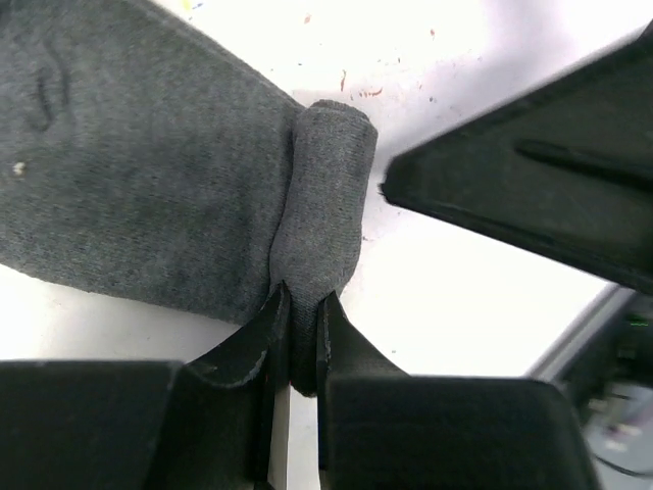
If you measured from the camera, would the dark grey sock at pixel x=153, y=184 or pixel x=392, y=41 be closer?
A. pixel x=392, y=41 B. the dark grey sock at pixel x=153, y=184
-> B
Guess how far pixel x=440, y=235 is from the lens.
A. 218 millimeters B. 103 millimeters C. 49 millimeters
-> A
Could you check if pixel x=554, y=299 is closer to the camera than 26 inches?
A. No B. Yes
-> B
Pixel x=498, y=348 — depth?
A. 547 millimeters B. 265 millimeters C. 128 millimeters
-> B
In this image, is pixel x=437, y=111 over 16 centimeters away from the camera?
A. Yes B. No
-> A
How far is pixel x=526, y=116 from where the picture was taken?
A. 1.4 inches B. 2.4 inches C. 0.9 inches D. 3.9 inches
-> D
